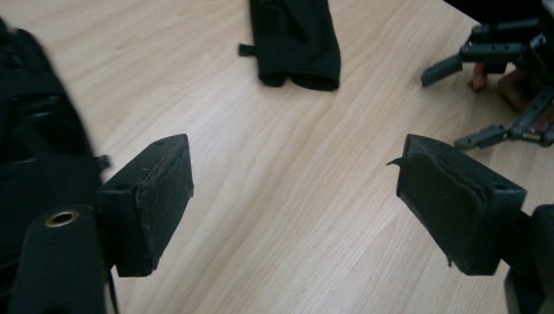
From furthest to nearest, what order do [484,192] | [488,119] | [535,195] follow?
1. [488,119]
2. [535,195]
3. [484,192]

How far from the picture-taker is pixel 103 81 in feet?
0.823

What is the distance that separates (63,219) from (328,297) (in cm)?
18.4

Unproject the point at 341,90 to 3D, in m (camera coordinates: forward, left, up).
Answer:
(0.294, -0.069, 0.068)

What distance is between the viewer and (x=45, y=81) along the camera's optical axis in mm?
229

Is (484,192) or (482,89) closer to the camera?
(484,192)

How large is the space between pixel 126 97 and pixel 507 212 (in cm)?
26.8

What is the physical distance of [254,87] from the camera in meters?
0.276

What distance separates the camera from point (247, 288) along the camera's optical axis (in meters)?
0.198

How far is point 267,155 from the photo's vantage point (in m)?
0.245

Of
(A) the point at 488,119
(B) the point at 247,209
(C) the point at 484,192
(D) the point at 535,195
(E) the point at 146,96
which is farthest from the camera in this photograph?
(A) the point at 488,119

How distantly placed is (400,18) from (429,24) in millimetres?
42

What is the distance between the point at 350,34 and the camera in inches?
13.32

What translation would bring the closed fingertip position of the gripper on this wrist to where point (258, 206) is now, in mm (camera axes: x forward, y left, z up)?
(112, 25, -33)

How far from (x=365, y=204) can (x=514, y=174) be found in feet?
0.560

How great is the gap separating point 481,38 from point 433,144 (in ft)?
0.887

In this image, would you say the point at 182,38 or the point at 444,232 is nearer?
the point at 444,232

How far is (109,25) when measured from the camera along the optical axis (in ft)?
0.924

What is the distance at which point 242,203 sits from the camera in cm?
22.3

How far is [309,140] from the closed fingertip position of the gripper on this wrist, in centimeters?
14.9

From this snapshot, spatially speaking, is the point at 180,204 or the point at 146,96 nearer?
the point at 180,204

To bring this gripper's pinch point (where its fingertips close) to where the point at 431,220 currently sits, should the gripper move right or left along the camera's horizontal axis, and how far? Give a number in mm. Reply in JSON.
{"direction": "right", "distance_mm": 37}

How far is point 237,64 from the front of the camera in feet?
0.936

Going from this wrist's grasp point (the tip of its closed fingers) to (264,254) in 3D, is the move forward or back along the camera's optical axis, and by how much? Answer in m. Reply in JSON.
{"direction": "forward", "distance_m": 0.097}

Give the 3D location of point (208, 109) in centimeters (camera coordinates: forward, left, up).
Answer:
(25.6, 6.1, 4.3)

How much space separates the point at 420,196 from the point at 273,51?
0.718 feet

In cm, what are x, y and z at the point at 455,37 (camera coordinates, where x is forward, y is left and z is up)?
(37.3, -23.9, 15.8)
